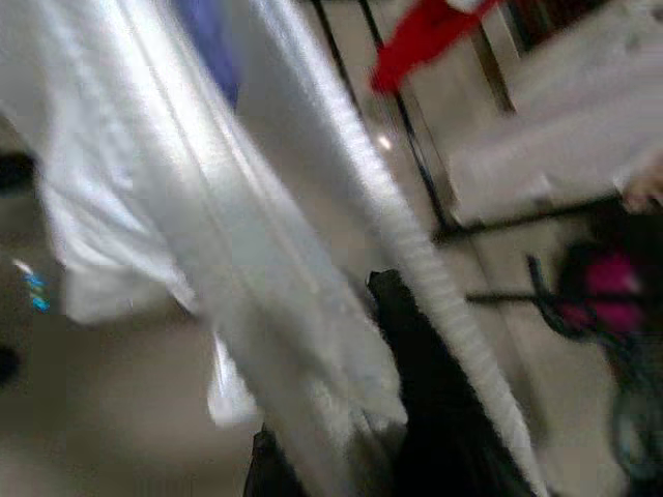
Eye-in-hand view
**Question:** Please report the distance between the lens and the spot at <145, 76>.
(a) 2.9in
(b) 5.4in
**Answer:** a

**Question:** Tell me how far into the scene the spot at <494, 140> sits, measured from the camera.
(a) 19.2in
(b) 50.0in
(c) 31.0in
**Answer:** c

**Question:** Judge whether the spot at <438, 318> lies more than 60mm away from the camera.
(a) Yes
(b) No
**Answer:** a

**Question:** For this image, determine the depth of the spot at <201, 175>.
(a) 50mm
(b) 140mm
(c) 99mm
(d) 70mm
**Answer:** d

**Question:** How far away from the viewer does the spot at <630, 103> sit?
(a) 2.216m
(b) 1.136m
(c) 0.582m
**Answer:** c

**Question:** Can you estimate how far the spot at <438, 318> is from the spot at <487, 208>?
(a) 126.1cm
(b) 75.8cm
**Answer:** b

